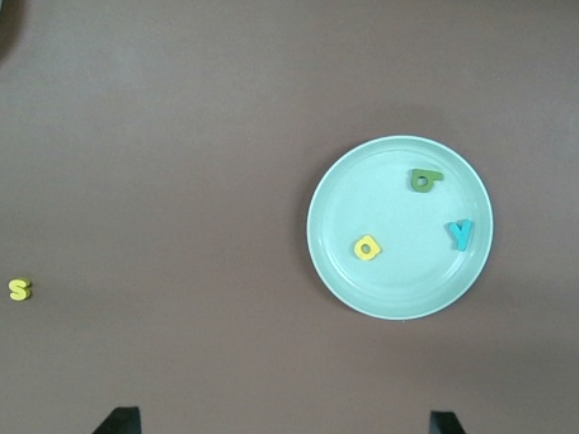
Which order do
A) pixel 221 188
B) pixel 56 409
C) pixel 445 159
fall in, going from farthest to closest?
pixel 56 409
pixel 221 188
pixel 445 159

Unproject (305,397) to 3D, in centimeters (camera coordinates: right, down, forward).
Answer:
(1.9, 21.5, 57.4)

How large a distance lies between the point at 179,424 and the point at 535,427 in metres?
0.428

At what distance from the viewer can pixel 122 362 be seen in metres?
0.587

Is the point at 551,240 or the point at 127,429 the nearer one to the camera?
the point at 127,429

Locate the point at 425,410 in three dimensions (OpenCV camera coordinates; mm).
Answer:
(162, 231, 563)

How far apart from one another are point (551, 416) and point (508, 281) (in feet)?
0.585

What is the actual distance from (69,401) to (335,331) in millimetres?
335

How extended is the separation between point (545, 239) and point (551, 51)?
0.659ft

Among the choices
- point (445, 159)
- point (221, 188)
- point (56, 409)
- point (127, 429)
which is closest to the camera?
point (127, 429)

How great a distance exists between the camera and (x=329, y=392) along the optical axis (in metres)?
0.570

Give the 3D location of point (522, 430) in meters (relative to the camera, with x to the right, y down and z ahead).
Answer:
(0.279, 0.257, 0.556)

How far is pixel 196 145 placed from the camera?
1.802 ft

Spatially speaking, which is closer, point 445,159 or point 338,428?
point 445,159

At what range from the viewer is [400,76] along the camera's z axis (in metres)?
0.523

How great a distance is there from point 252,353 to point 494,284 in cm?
29.0

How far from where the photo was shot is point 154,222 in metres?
0.564

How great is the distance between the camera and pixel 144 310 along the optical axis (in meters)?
0.577

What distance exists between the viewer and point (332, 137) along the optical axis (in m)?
0.536

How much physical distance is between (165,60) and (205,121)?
0.075 m

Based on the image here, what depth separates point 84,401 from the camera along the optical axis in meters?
0.597

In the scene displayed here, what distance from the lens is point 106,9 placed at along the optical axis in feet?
1.772

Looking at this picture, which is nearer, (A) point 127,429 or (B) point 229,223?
(A) point 127,429
